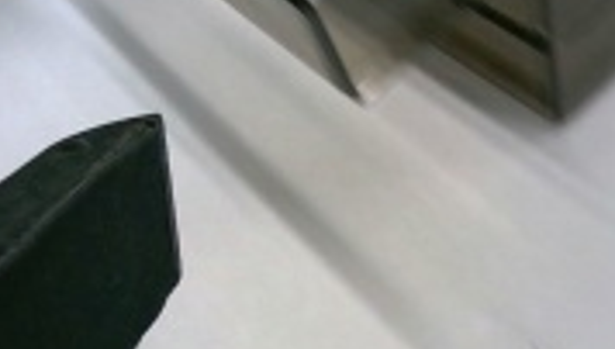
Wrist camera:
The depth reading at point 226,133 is 27.4 centimeters.
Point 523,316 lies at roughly 19.8 centimeters from the camera.
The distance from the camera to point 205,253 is 24.6 centimeters.
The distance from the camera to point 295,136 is 26.3 centimeters.
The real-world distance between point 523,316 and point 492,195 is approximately 4.0 centimeters.
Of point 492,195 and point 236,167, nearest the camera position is point 492,195.
